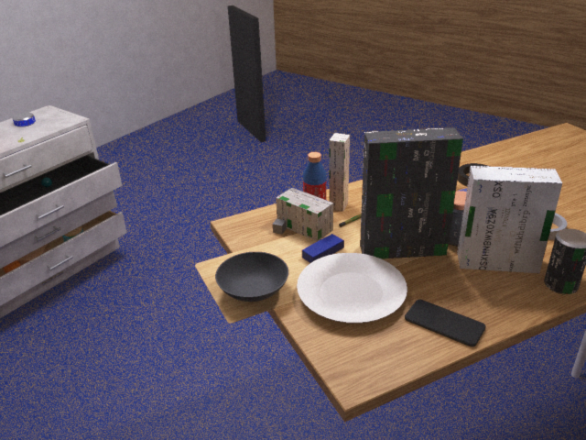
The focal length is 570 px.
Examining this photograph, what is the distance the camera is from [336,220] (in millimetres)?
1410

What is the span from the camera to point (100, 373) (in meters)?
2.103

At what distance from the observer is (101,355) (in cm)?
218.2

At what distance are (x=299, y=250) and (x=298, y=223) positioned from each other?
0.246 ft

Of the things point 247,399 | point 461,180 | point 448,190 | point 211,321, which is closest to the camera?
point 448,190

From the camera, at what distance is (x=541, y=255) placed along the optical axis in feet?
3.882

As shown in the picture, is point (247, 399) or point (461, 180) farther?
point (247, 399)

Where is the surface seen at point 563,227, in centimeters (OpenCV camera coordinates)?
(62.4, 1.8, 131.0)

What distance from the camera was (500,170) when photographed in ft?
3.740

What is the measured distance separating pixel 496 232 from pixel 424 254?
0.168 m

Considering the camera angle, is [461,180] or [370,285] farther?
[461,180]

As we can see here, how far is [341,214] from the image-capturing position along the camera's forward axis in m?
1.430

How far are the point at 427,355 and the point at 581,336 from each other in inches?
57.93

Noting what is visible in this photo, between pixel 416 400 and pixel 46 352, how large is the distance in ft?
4.618

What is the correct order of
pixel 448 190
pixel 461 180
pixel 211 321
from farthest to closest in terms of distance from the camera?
pixel 211 321 → pixel 461 180 → pixel 448 190

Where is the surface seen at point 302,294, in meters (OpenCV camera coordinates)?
(0.019, 0.150, 1.141)

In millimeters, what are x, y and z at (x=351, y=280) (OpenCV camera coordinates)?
(123, 127, 1202)

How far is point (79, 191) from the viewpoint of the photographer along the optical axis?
7.531 feet

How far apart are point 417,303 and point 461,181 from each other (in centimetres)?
53.8

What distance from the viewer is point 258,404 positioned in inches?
77.23

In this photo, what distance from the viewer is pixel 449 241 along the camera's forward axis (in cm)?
129.8

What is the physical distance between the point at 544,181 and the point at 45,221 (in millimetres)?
1831
